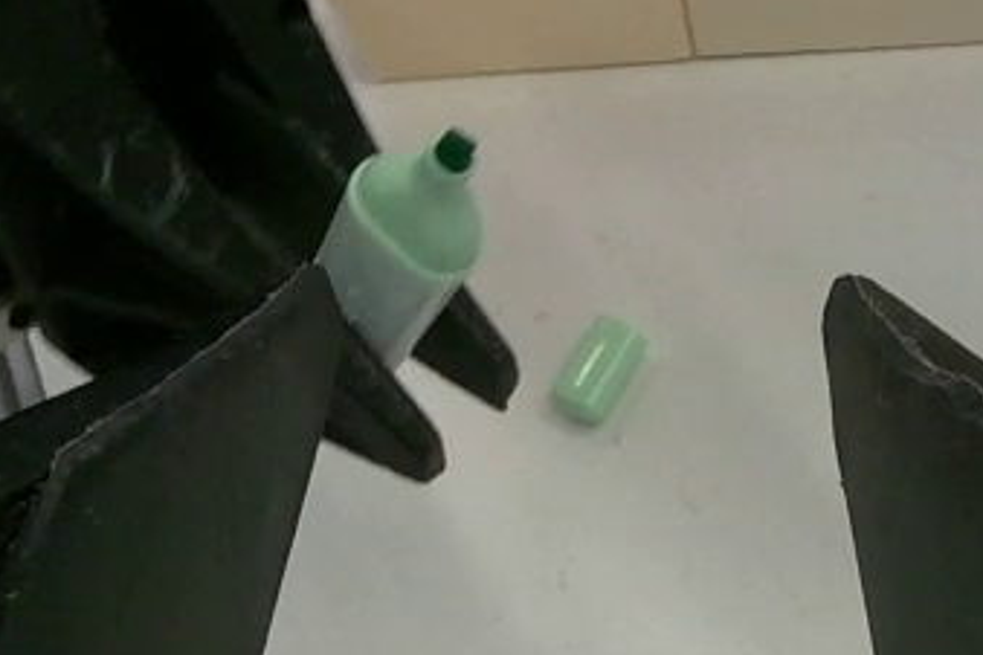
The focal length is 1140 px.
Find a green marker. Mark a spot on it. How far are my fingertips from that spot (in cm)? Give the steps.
Where the fingertips would meet: pixel (579, 297), depth ≈ 14.9 cm
Green marker: pixel (404, 242), depth ≈ 17.0 cm
Ahead = object depth - fingertip depth = 17.0 - 14.9 = 2.1 cm
Right of the fingertips ≈ -2.7 cm
Down from the fingertips ≈ -0.6 cm
Straight-line distance = sqrt(ahead^2 + right^2 + down^2) = sqrt(2.1^2 + (-2.7)^2 + (-0.6)^2) = 3.5 cm
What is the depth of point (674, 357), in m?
0.463
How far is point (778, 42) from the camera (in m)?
0.536
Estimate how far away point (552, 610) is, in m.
0.411
